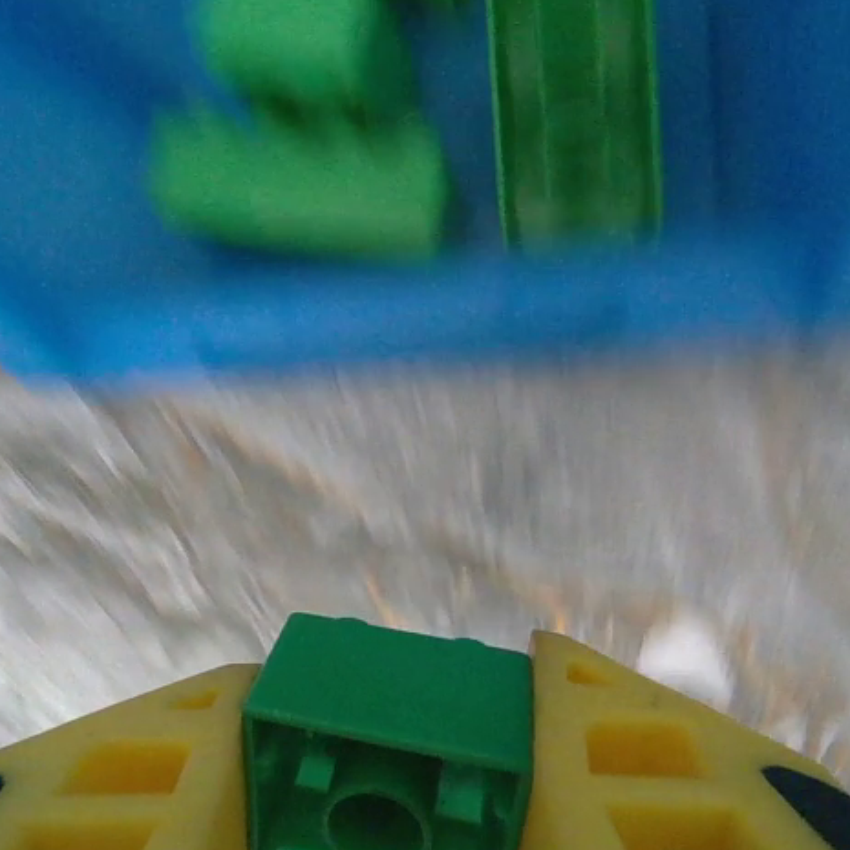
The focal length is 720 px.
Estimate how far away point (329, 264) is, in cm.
15.9
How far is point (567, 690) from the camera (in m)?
0.08
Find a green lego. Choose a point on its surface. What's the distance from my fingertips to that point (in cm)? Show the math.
Where the fingertips would meet: pixel (377, 691), depth ~ 9.3 cm
Green lego: pixel (390, 739), depth ~ 6.9 cm
Ahead = object depth - fingertip depth = 6.9 - 9.3 = -2.4 cm
Right of the fingertips ~ 0.1 cm
Down from the fingertips ~ -0.4 cm
Straight-line distance = sqrt(ahead**2 + right**2 + down**2) = sqrt((-2.4)**2 + 0.1**2 + (-0.4)**2) = 2.4 cm
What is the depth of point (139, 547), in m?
0.20
